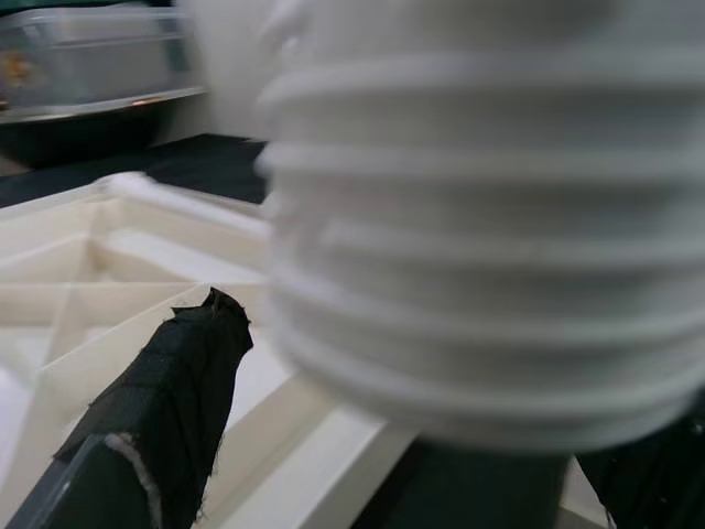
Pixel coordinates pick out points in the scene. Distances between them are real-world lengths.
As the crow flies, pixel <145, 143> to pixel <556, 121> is 888 millimetres.
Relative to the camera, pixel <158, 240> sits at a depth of 396 millimetres.
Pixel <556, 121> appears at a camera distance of 61 millimetres.
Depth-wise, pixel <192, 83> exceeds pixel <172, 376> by 776 millimetres.
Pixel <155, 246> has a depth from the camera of 382 millimetres.
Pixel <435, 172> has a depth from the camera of 65 millimetres.
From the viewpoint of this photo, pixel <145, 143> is 819 millimetres away.
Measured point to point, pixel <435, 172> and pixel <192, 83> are 904 millimetres apart.
